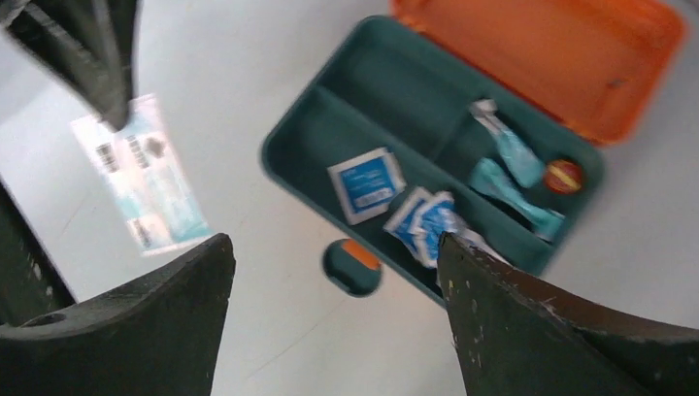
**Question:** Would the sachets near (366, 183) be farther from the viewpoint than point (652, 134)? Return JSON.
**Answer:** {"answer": false}

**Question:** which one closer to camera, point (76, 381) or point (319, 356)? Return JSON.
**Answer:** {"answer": "point (76, 381)"}

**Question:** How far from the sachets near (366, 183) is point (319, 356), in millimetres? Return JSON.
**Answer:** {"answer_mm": 190}

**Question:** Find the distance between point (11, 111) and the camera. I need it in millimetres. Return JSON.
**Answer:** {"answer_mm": 460}

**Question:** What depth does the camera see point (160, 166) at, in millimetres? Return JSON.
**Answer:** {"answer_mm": 258}

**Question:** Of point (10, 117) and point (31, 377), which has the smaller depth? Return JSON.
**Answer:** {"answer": "point (31, 377)"}

